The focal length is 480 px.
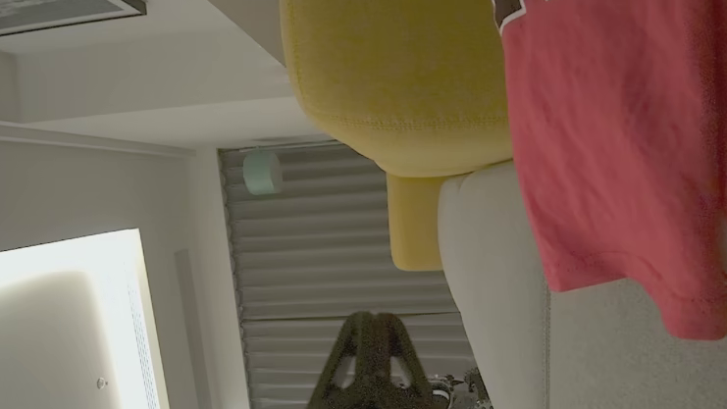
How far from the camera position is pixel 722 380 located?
6.62 inches

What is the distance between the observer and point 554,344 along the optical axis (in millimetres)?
314

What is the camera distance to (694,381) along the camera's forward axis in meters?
0.18

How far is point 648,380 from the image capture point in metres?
0.21

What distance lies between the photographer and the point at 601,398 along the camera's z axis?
253mm

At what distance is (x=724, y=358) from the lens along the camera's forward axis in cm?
16.7

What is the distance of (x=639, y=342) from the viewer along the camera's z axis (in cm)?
21.8
